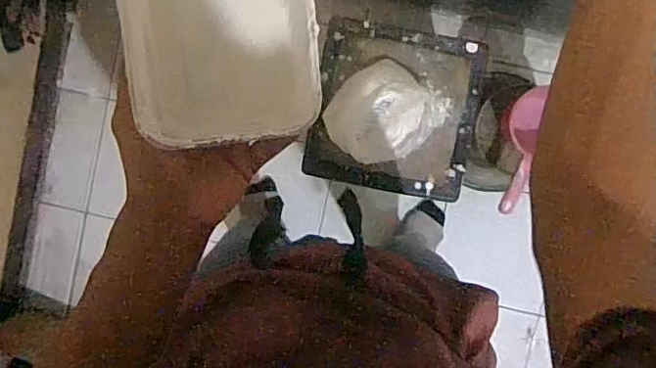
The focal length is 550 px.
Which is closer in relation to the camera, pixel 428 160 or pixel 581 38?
pixel 581 38

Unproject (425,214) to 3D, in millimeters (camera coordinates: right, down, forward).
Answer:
(243, 77, 1376)

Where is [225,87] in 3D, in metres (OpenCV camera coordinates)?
(-0.071, -0.067, 0.384)

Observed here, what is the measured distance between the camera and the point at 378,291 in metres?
0.521

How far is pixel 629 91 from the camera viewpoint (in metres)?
0.428

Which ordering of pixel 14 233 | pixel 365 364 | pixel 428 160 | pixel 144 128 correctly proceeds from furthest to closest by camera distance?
pixel 14 233 → pixel 428 160 → pixel 365 364 → pixel 144 128

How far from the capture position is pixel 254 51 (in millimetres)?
387

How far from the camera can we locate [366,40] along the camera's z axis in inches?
38.45

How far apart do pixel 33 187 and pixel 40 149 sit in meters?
0.096

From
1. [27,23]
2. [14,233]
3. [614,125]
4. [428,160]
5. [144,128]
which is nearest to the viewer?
[144,128]

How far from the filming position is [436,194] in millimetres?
1025

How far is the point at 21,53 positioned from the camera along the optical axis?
117.1 cm

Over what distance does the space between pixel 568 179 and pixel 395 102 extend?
0.558 m

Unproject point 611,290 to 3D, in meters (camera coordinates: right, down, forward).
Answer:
(0.198, 0.074, 0.385)

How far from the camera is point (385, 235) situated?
1374 mm

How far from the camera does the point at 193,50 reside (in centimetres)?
38.1

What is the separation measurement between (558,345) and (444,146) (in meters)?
0.623

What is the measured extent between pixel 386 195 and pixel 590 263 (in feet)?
3.178

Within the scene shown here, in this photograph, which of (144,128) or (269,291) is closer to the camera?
(144,128)

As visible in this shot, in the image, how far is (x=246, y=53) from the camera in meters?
0.387

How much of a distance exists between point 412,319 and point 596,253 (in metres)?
0.175

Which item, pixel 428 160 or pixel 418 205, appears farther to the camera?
pixel 418 205

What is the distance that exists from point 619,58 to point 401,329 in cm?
29.0
